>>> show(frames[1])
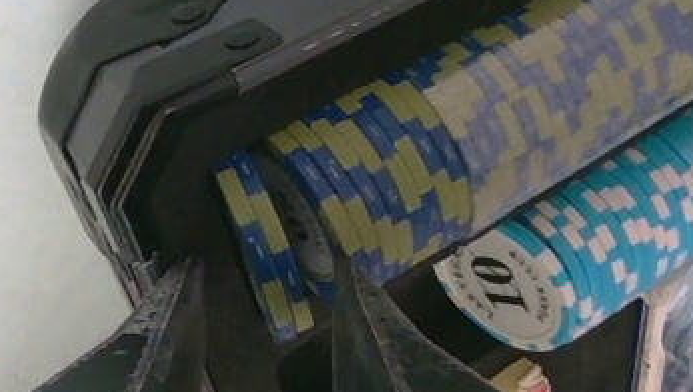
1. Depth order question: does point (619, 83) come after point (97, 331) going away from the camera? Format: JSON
{"value": false}
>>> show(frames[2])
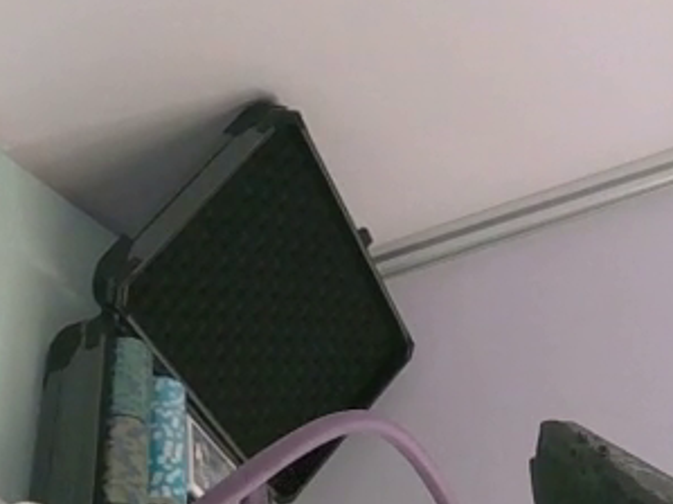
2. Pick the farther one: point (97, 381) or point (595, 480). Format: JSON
{"value": "point (97, 381)"}
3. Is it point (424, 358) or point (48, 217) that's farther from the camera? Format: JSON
{"value": "point (424, 358)"}
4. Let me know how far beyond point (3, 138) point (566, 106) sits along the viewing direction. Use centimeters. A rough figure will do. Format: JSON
{"value_cm": 17}
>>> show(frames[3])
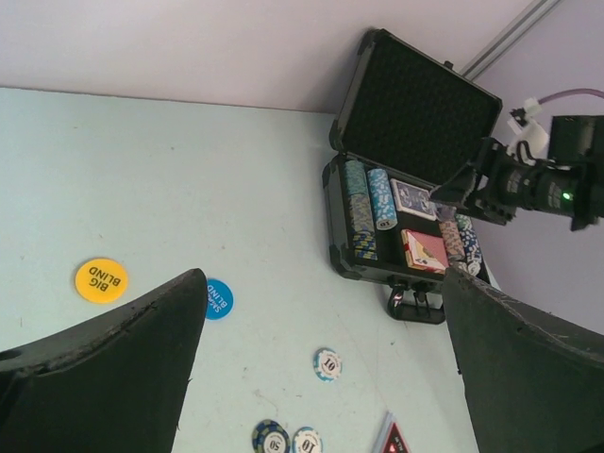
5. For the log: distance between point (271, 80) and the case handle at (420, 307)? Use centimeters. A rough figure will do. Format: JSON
{"value_cm": 45}
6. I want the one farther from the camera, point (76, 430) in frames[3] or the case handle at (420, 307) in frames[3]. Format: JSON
{"value": "case handle at (420, 307) in frames[3]"}
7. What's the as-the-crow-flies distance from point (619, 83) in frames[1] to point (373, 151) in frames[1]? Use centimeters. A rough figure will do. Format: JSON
{"value_cm": 5}
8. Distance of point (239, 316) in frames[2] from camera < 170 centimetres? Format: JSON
{"value": true}
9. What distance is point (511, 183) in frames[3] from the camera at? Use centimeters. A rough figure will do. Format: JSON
{"value_cm": 51}
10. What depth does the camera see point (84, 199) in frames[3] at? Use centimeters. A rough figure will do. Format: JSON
{"value_cm": 48}
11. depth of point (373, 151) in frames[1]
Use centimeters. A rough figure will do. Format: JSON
{"value_cm": 15}
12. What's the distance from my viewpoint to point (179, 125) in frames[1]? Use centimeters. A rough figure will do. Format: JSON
{"value_cm": 13}
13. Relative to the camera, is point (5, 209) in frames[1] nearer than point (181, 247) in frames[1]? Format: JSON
{"value": false}
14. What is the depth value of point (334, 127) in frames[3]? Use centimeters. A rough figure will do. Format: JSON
{"value_cm": 70}
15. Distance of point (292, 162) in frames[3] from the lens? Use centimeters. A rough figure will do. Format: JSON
{"value_cm": 69}
